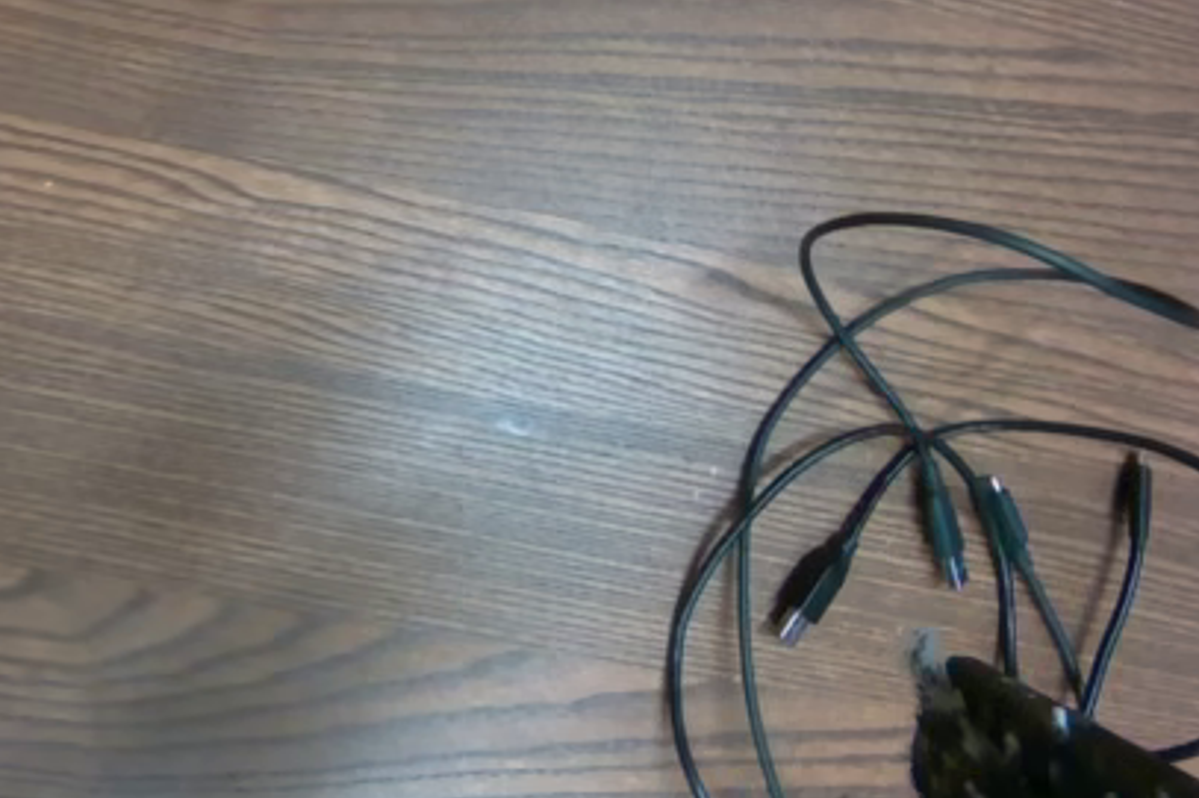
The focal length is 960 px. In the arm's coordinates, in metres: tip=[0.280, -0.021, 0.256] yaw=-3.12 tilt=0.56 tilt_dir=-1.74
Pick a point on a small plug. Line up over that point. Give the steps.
Small plug: at (820, 575)
Spot straight below the gripper: (377, 512)
Offset right in the image ≈ 0.170 m
Offset up in the image ≈ -0.024 m
Image right, in the arm's axes = (cos(yaw), sin(yaw)) = (cos(-3.12), sin(-3.12)) = (-1.000, -0.022)
Image up, in the arm's axes = (-sin(yaw), cos(yaw)) = (0.022, -1.000)
Move = offset right × image right + offset up × image up = 0.170 × (-1.000, -0.022) + (-0.024) × (0.022, -1.000) = (-0.171, 0.020) m
Goal = tip + move = (0.280, -0.021) + (-0.171, 0.020) = (0.109, -0.001) m
Distance to move = √((-0.171)² + 0.020²) = 0.172 m
Lined up to begin with (within 0.02 m)? 0.172 ≥ 0.02, so no
